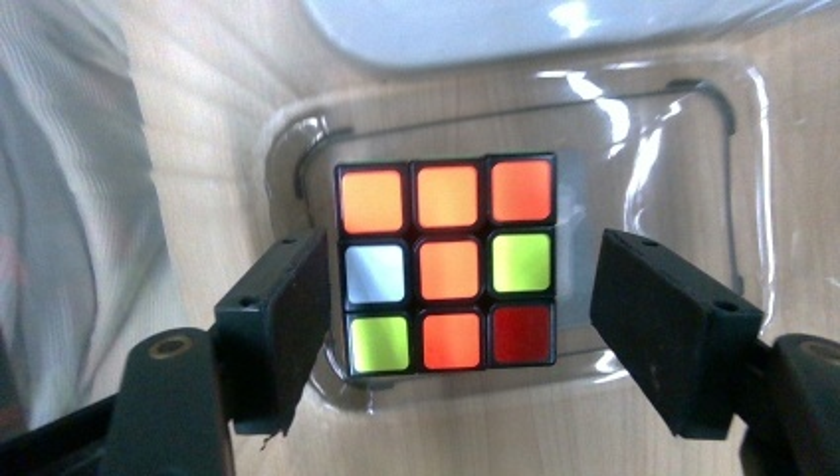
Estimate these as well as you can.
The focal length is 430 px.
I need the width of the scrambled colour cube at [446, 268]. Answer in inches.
The true width of the scrambled colour cube at [446, 268] is 2.2 in.

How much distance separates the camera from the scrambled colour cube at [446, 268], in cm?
The depth of the scrambled colour cube at [446, 268] is 11.4 cm.

